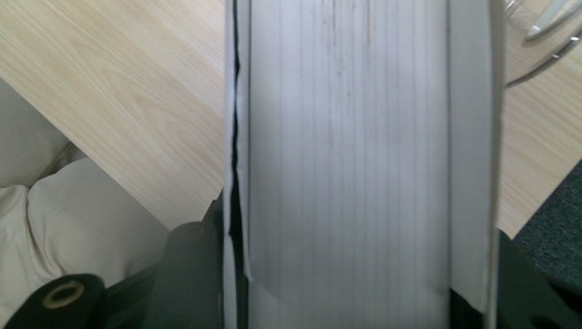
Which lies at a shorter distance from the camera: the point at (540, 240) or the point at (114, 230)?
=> The point at (114, 230).
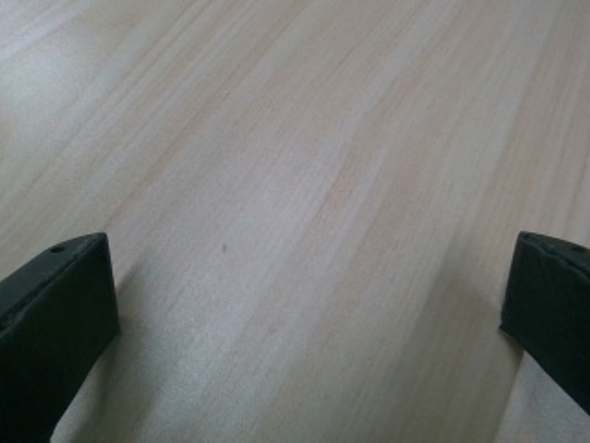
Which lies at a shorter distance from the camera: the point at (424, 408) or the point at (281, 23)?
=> The point at (424, 408).
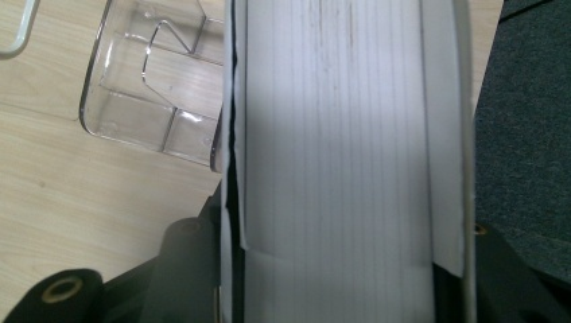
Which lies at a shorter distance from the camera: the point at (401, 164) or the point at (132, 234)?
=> The point at (401, 164).
